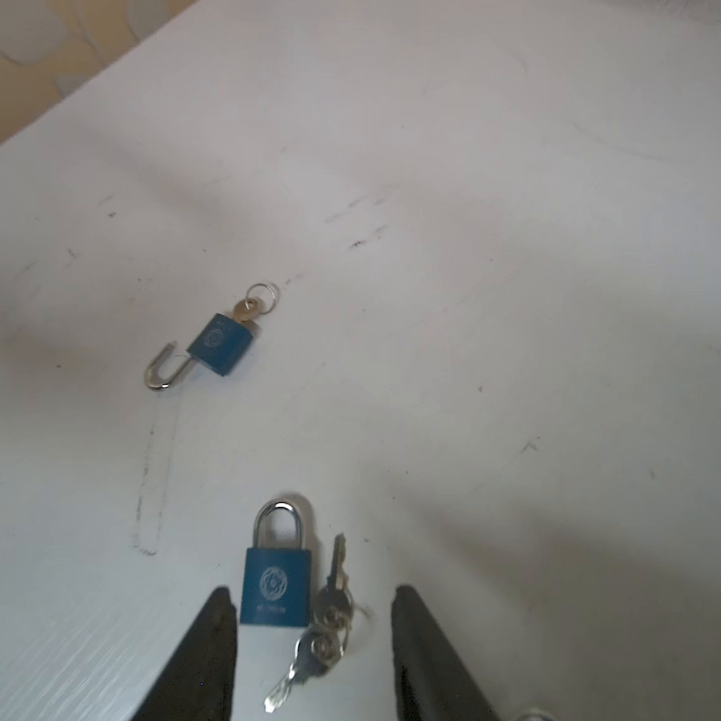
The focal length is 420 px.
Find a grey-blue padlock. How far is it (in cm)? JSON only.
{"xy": [275, 597], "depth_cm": 15.4}
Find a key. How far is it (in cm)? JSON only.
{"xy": [334, 603], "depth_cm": 15.7}
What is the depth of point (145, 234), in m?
0.272
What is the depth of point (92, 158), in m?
0.322
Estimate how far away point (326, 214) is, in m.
0.251
